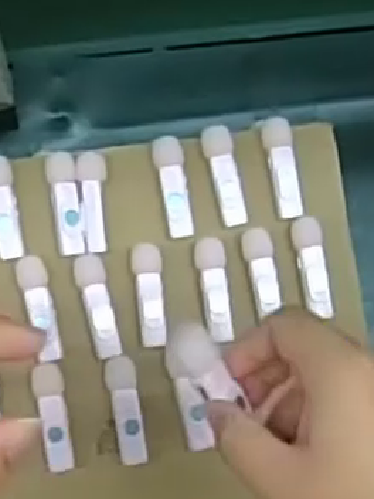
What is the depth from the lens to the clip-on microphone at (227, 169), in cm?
58.6
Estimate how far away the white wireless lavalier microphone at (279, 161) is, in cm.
59.1
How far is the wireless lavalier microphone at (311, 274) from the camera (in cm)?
58.0
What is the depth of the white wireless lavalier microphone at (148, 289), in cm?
57.4
